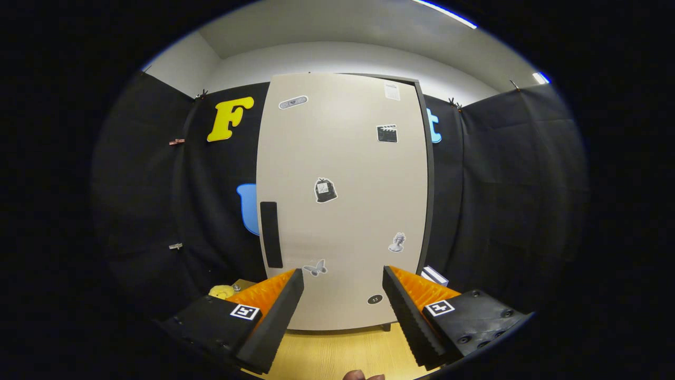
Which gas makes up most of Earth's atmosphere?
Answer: Nitrogen
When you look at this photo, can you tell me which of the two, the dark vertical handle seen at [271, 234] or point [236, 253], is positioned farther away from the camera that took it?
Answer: Point [236, 253].
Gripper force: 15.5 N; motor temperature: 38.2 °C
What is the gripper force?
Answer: 15.5 N
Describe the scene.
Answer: A gripper with black and orange jaws faces a pale beige panel with a dark handle and several grey and black stickers. Black cloth hangs on both sides, with a yellow letter F and blue shapes on it. A light wooden surface is visible below.
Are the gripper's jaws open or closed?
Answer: Open
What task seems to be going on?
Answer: Possibly opening a cabinet
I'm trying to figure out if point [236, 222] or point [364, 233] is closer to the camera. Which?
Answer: Point [364, 233].
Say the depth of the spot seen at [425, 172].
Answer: 34.2 centimetres.
